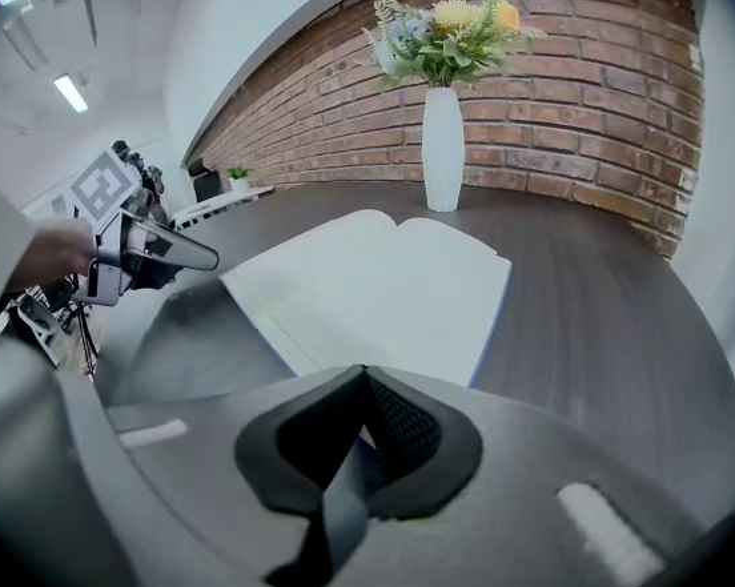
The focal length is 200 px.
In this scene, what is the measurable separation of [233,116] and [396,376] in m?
1.814

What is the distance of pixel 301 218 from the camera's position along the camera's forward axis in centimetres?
40.3

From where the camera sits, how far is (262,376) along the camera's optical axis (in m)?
0.128

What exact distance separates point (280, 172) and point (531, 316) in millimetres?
1271

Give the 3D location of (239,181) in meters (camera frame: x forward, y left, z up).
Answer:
(1.009, 0.806, 0.682)

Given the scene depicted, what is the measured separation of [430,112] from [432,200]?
0.152 metres

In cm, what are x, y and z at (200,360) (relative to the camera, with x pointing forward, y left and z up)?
(14.2, 14.3, -6.1)

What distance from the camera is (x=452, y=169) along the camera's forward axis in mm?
286

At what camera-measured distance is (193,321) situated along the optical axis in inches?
7.13

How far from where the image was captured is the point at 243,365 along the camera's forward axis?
5.33 inches

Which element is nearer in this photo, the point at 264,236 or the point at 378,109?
the point at 264,236

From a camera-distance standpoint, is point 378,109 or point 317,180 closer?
point 378,109

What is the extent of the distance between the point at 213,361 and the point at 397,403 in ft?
0.496

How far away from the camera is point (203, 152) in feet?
5.340

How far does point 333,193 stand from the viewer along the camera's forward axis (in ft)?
1.863

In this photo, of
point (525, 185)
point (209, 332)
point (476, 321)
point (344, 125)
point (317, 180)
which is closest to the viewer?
point (476, 321)

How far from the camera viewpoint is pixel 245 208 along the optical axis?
60.7 cm

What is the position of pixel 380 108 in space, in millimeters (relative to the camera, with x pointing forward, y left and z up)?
(488, -44, 587)

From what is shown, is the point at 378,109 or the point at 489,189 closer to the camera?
the point at 489,189

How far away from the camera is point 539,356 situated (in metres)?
0.111

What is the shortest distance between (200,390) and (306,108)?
1005 millimetres

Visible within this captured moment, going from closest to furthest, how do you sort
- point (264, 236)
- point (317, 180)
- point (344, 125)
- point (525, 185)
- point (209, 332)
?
1. point (209, 332)
2. point (264, 236)
3. point (525, 185)
4. point (344, 125)
5. point (317, 180)

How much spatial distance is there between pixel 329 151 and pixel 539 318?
883 millimetres
